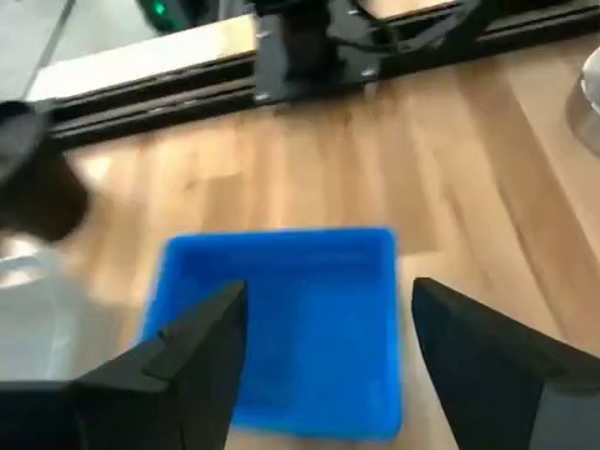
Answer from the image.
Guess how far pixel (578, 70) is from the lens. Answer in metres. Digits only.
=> 0.351
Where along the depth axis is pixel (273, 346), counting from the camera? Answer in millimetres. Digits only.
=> 284
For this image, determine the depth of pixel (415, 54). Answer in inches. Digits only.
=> 15.2
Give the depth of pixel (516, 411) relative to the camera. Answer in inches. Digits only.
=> 2.6
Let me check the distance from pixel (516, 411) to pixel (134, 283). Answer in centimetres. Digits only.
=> 33.8
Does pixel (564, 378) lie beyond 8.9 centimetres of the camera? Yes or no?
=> no
